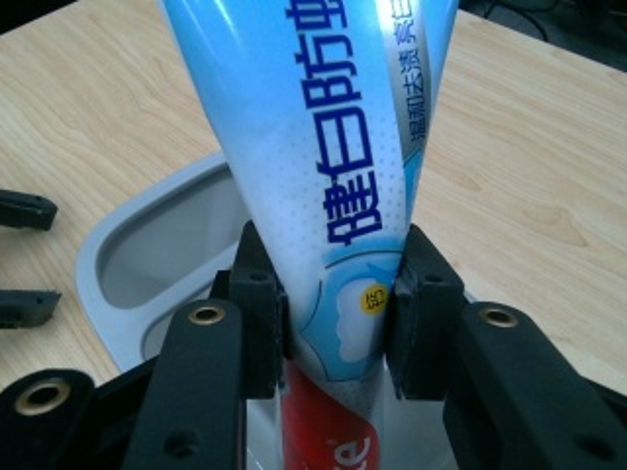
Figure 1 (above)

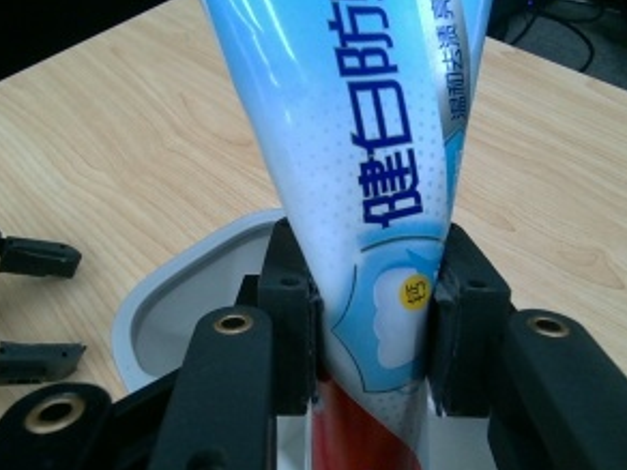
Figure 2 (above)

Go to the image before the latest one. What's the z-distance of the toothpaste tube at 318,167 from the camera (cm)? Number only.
6.4
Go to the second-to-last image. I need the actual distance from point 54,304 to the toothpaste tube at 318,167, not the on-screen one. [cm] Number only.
20.9
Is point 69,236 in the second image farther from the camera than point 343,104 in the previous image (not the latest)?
Yes
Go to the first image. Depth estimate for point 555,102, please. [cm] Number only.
32.0
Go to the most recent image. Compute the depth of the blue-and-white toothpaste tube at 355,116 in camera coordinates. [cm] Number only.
6.6
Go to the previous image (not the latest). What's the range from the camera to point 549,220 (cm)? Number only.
26.1
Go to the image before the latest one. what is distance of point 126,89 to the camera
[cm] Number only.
33.9
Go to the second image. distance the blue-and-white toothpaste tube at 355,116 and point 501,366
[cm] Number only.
4.5
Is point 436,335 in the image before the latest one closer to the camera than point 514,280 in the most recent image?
Yes
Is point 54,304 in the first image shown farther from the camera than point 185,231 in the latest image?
No
